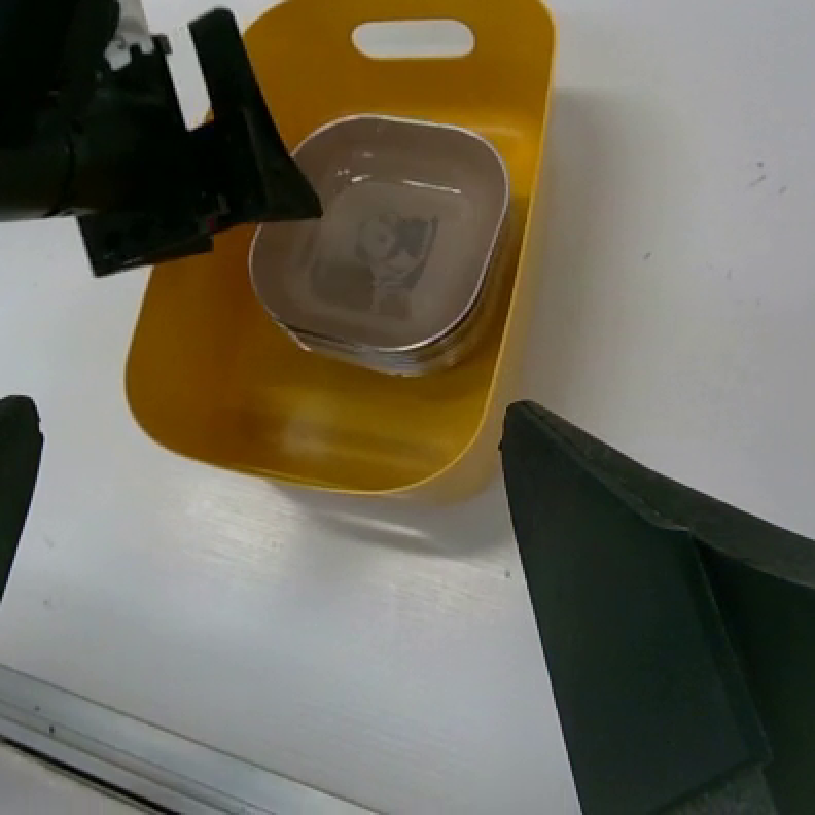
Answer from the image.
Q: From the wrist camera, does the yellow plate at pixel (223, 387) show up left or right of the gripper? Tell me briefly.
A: Hmm, left.
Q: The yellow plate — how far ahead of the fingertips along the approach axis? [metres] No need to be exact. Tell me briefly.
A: That'd be 0.23 metres.
